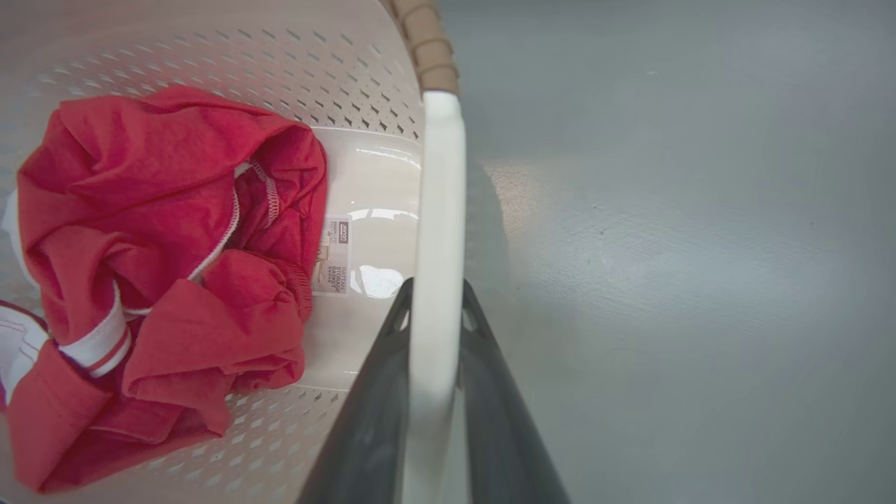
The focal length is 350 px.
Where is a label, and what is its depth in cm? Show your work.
Location: (331, 264)
Opposite edges: (330, 294), (333, 215)
Span in pixels = √((333 − 330)² + (294 − 215)²) = 79 px
Real span ≈ 5.1 cm
Distance from the camera = focal length × real span / span in pixels = 350 × 5.1 / 79 = 22.6 cm
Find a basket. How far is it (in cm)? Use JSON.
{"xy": [306, 68], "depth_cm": 16.5}
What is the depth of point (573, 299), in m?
0.225
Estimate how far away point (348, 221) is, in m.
0.221
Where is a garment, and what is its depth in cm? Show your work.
Location: (172, 194)
Opposite edges: (153, 456), (170, 88)
Span in pixels = √((170 − 153)² + (456 − 88)²) = 368 px
Real span ≈ 18.8 cm
Distance from the camera = focal length × real span / span in pixels = 350 × 18.8 / 368 = 17.9 cm
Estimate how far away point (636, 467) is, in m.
0.220
